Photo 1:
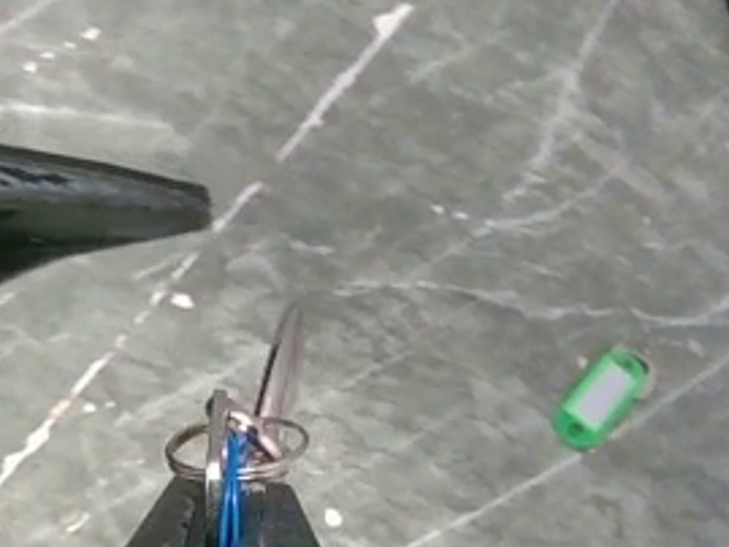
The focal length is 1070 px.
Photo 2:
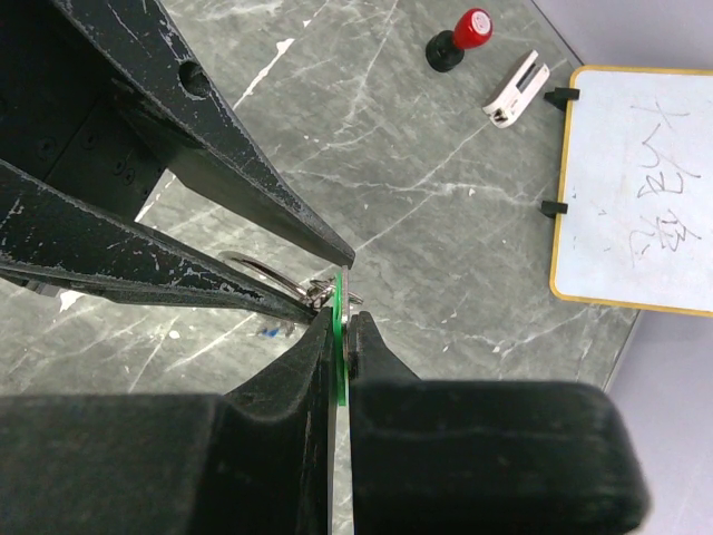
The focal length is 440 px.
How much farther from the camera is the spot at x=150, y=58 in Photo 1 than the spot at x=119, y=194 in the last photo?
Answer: 0.336 m
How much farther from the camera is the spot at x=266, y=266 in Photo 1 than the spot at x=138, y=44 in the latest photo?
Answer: 0.366 m
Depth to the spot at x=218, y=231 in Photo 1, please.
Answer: 0.465 m
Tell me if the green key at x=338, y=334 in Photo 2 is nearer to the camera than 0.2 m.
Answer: yes
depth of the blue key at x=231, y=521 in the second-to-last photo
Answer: 0.120 m
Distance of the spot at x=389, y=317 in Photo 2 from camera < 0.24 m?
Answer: no
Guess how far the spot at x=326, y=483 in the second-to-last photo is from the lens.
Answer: 0.444 m
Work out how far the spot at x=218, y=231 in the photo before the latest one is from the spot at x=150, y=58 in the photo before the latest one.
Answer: 0.086 m
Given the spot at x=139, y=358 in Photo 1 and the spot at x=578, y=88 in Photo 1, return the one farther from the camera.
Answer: the spot at x=578, y=88 in Photo 1
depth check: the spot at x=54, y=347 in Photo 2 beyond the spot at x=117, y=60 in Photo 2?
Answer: yes
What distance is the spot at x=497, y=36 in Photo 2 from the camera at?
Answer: 0.543 m
